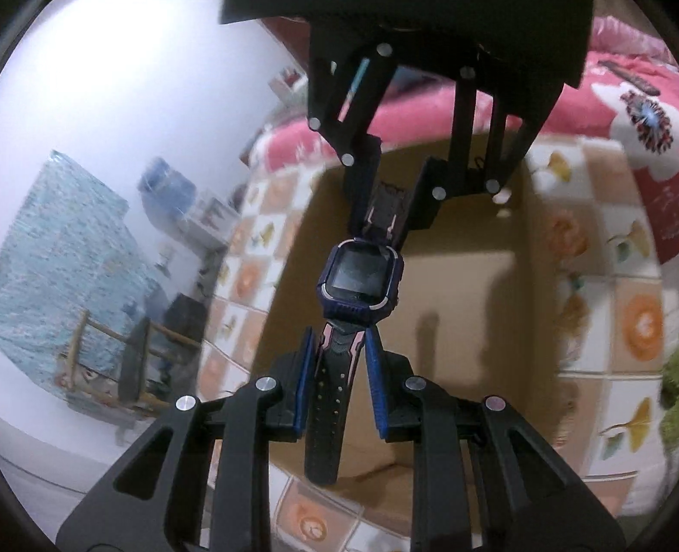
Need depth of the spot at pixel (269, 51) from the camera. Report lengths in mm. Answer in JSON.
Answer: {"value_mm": 1741}
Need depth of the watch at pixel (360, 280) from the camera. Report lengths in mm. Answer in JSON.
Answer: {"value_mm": 127}
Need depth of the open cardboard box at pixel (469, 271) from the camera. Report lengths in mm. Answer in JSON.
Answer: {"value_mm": 261}
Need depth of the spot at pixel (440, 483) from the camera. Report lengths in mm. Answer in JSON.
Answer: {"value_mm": 41}
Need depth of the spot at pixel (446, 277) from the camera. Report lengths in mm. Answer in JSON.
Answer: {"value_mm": 273}
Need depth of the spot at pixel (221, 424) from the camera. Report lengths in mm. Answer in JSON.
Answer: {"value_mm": 63}
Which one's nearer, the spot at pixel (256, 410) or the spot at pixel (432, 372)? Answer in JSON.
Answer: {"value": "spot at pixel (256, 410)"}
